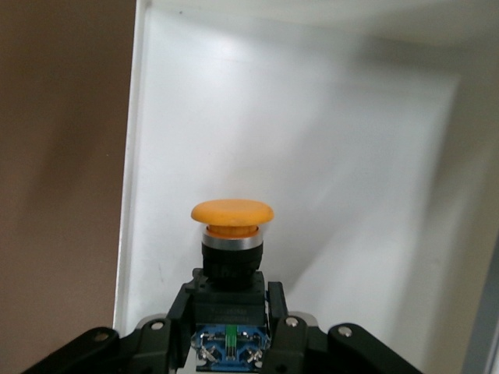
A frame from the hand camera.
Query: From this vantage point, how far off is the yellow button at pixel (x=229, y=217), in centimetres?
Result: The camera is 14 cm from the yellow button at pixel (x=229, y=217).
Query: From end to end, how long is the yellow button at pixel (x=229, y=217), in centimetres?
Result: Somewhere around 4 cm.
